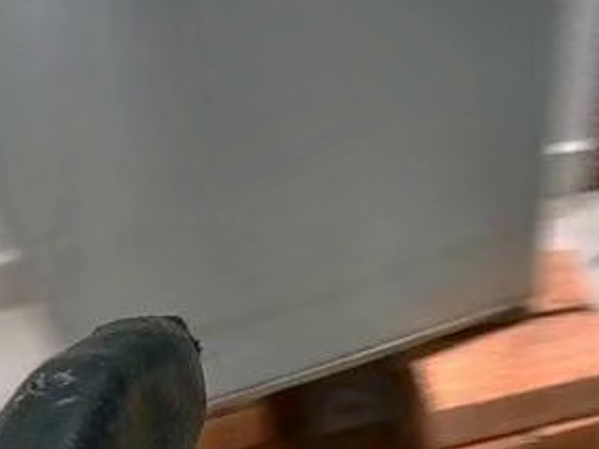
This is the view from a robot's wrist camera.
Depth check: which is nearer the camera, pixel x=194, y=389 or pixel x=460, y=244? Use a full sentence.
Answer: In the depth comparison of pixel x=194, y=389 and pixel x=460, y=244, the closer one is pixel x=194, y=389.
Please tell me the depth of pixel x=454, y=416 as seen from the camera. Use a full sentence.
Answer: Looking through the camera, pixel x=454, y=416 is about 777 mm away.
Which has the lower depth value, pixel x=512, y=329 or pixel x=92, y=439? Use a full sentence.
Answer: Comparing pixel x=512, y=329 with pixel x=92, y=439, the nearer to the camera is pixel x=92, y=439.
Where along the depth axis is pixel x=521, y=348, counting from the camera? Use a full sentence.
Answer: From the lens, pixel x=521, y=348 is about 815 mm away.
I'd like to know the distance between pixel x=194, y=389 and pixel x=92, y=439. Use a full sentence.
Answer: The 3D distance between pixel x=194, y=389 and pixel x=92, y=439 comes to 35 mm.
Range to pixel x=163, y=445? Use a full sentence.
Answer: The distance between the lens and pixel x=163, y=445 is 88 mm.
